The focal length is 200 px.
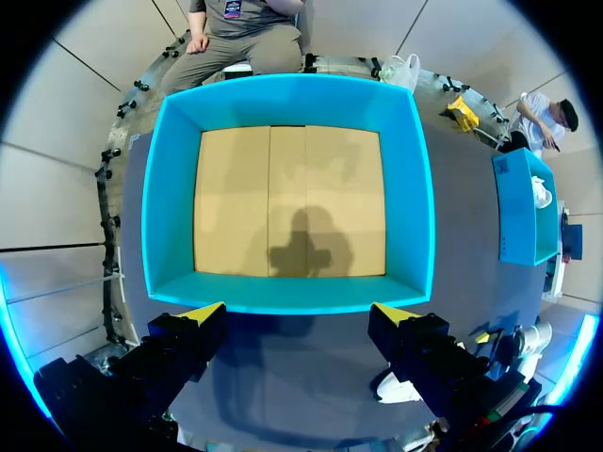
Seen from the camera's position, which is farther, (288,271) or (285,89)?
(288,271)

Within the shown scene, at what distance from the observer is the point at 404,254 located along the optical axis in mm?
274

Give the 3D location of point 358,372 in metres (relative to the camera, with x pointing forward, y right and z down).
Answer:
(0.344, 0.129, 0.313)

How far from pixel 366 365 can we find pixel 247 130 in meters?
0.544

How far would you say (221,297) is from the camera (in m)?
0.226

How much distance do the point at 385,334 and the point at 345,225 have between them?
0.275 m

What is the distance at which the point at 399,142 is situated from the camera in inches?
10.52

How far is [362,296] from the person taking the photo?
0.236 metres

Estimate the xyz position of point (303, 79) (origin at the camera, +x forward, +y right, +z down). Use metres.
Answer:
(0.210, 0.005, -0.201)

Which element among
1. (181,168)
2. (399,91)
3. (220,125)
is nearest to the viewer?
(399,91)

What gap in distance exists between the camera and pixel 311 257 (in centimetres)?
34.0

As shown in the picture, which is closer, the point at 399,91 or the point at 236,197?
the point at 399,91

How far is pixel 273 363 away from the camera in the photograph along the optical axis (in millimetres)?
343

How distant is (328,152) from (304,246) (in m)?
0.174

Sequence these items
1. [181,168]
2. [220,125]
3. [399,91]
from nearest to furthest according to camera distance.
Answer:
[399,91], [181,168], [220,125]

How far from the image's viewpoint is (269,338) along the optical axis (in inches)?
13.51

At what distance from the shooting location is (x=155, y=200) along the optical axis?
0.225m

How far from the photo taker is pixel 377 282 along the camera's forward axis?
0.298 meters

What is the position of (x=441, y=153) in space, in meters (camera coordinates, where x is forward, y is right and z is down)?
(0.347, 0.325, -0.176)

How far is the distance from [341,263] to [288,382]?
293 mm

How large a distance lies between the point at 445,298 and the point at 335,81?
476mm

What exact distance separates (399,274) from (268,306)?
21.2 centimetres

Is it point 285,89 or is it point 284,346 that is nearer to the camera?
point 285,89
